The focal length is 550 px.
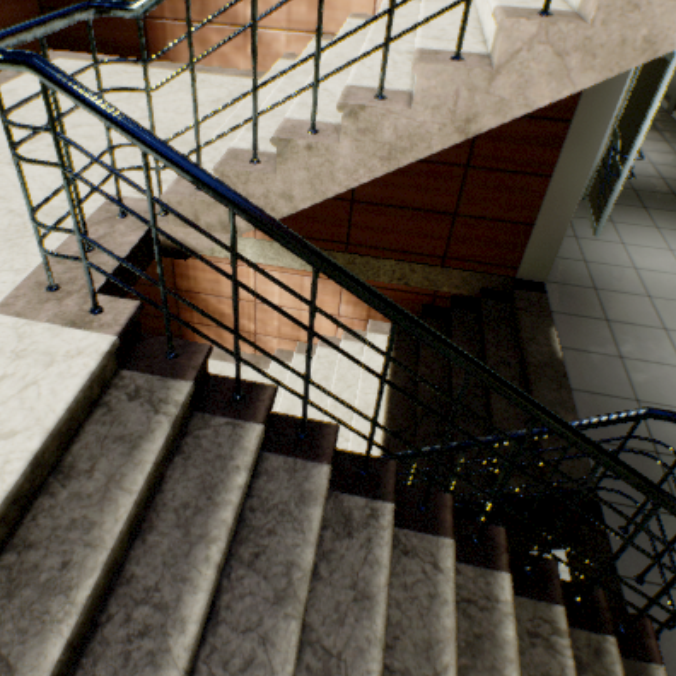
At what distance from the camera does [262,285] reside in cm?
625

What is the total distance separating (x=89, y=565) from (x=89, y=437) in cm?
47

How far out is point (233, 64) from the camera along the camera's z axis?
15.2ft

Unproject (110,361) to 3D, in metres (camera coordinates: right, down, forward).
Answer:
(-0.89, 0.08, 2.05)

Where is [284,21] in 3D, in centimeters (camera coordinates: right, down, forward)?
(-46, -266, 436)

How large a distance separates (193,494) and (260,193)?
133cm

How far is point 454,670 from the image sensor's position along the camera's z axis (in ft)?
7.12

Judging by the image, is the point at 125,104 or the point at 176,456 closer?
the point at 176,456

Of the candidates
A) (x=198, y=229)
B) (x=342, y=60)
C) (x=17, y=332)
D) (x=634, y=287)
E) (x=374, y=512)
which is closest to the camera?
(x=198, y=229)

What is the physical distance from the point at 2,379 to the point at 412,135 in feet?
5.89

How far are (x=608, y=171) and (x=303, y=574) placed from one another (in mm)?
5670

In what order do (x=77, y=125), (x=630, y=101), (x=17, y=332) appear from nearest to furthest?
(x=17, y=332), (x=77, y=125), (x=630, y=101)

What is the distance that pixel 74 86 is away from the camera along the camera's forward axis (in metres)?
1.50

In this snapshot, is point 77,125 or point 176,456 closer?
point 176,456

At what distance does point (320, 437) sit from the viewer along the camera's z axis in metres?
2.44

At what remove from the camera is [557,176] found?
494 cm

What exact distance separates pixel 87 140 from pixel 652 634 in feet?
13.9

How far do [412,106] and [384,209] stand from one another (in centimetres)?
330

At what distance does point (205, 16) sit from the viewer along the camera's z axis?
4.40 meters

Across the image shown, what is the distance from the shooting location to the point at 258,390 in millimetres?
2371

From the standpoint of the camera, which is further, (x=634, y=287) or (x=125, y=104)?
(x=634, y=287)

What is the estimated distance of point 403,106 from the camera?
215cm

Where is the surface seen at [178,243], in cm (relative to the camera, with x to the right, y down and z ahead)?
(-56, -33, 184)
